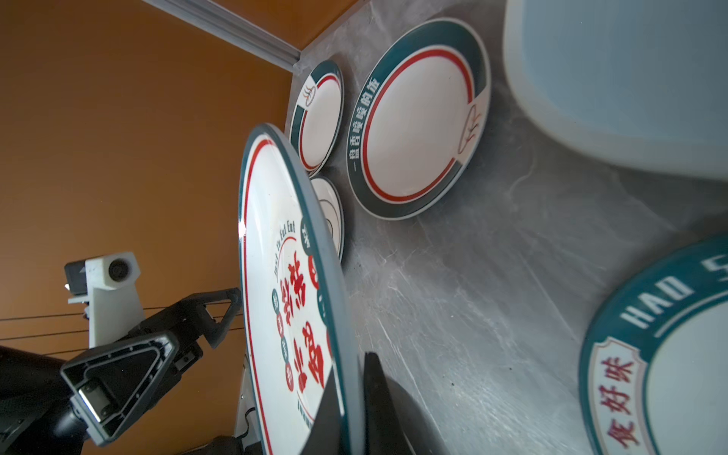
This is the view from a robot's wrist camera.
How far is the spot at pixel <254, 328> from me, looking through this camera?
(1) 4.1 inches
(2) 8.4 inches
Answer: 2
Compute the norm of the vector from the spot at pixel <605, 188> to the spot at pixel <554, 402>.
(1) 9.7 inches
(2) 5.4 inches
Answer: 2
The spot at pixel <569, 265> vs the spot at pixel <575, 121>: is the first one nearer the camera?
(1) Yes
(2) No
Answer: 2
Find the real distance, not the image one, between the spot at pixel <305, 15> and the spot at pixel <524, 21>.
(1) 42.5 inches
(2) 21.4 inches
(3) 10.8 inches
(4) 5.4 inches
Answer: 2
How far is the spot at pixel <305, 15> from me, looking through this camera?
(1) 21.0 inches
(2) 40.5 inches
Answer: 1
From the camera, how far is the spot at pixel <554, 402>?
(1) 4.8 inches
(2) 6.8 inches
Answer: 2
